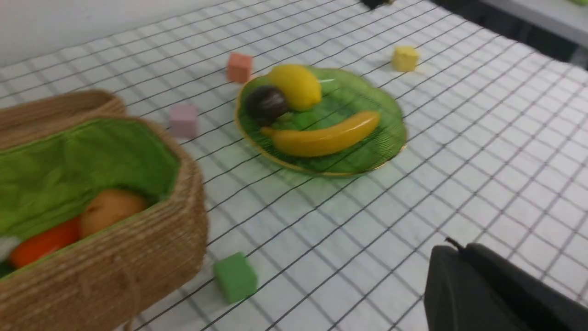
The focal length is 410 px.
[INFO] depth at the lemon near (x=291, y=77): 614 mm
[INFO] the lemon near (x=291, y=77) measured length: 78 mm
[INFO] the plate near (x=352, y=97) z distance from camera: 680 mm
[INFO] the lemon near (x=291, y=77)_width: 54 mm
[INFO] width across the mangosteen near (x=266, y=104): 56 mm
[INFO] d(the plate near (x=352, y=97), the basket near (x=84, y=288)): 484 mm
